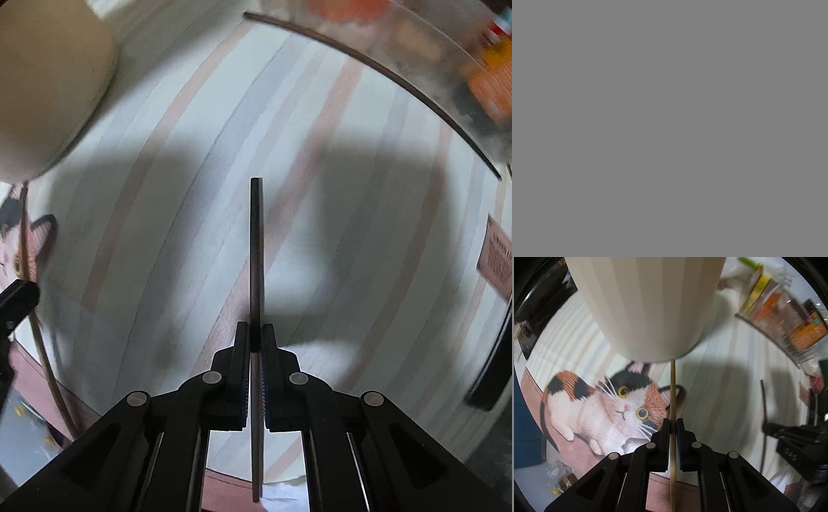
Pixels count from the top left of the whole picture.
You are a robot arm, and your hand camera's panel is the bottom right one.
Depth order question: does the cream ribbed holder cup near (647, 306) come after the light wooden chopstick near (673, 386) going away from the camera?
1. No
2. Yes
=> 1
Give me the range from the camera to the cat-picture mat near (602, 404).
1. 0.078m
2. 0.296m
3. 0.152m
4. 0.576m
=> 3
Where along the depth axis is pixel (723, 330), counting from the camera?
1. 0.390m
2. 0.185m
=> 2
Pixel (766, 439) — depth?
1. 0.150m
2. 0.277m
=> 1
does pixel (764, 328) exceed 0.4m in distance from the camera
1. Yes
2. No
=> 2
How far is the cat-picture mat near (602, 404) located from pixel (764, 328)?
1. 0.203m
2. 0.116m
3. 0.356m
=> 3
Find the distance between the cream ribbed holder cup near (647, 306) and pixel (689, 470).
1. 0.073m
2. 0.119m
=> 2
